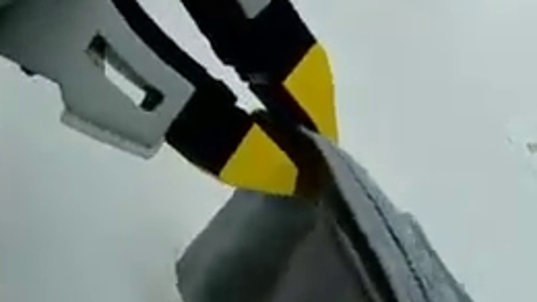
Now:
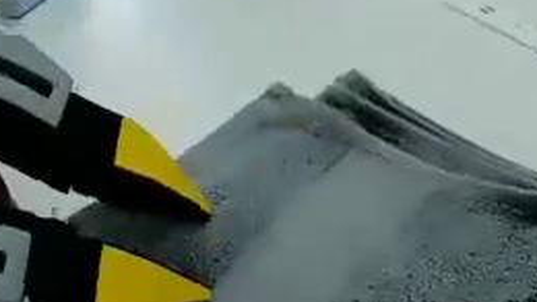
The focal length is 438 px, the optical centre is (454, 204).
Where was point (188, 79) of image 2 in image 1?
hidden
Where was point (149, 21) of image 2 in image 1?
hidden
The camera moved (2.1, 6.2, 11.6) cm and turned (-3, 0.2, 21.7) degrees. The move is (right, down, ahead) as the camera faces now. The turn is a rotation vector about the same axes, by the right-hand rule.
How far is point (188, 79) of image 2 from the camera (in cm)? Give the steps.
Match in image 1: hidden, so can't triangulate
Estimated depth ≈ 24.5 cm
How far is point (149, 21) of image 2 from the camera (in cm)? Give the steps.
Match in image 1: hidden, so can't triangulate
Estimated depth ≈ 28.4 cm
